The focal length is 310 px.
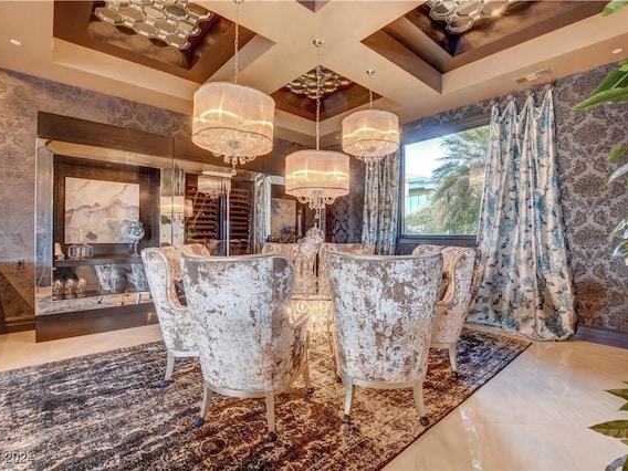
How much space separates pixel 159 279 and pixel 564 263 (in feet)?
13.3

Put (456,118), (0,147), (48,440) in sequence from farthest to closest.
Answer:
(456,118), (0,147), (48,440)

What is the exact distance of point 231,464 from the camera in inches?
62.8

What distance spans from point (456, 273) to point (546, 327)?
193 centimetres

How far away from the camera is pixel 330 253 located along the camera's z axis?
6.17ft

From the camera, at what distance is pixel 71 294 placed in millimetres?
3778

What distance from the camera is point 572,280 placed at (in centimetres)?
343

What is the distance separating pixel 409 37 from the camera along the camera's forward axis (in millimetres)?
3449

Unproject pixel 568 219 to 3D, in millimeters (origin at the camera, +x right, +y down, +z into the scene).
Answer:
(2912, -183, 3474)

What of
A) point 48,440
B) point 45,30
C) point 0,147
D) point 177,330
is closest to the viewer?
point 48,440

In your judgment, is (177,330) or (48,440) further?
(177,330)

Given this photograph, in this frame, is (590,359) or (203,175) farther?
(203,175)

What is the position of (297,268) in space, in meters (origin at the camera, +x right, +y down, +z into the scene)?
(-0.16, 0.34, 3.31)

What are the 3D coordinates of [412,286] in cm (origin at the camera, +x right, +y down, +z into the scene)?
(55, 28, 172)

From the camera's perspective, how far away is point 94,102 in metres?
4.07

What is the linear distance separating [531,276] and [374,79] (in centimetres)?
299

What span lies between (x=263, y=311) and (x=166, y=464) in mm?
886

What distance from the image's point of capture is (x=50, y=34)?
2.92 meters

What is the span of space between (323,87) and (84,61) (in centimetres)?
291

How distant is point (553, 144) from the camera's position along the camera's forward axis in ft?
11.5

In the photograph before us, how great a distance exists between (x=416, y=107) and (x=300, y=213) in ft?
9.42

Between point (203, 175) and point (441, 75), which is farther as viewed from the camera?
point (203, 175)

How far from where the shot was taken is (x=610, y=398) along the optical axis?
220cm
